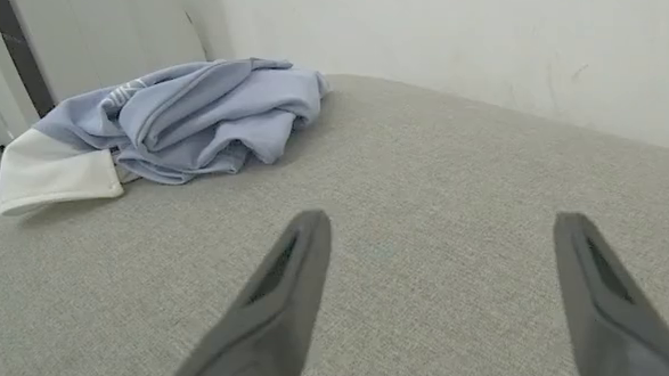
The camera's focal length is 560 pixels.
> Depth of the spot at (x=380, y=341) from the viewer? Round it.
It's roughly 11 inches from the lens.
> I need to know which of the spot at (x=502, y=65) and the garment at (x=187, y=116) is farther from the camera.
It would be the spot at (x=502, y=65).
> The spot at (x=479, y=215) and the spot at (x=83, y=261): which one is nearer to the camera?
Closer: the spot at (x=479, y=215)
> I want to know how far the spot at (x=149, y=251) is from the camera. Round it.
It's about 15 inches away.
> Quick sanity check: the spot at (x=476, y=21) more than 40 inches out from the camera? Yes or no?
no
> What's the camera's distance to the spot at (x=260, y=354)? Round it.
The camera is 3 inches from the spot at (x=260, y=354).
